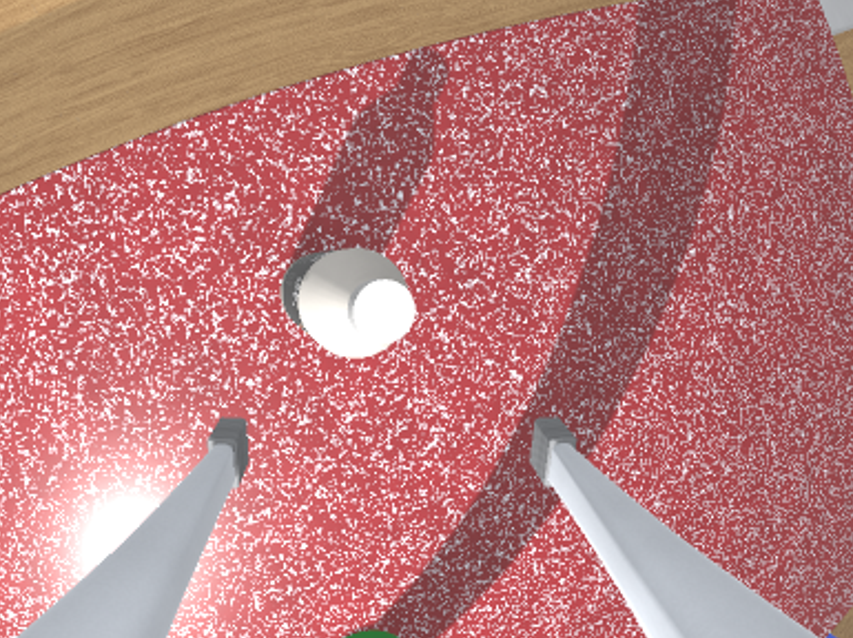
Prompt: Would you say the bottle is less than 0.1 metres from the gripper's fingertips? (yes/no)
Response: No.

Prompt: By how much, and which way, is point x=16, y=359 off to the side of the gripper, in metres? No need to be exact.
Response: 0.28 metres left.

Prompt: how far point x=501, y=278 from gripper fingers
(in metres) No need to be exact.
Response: 0.35 metres.

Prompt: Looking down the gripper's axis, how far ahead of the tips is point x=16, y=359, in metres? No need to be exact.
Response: 0.23 metres.

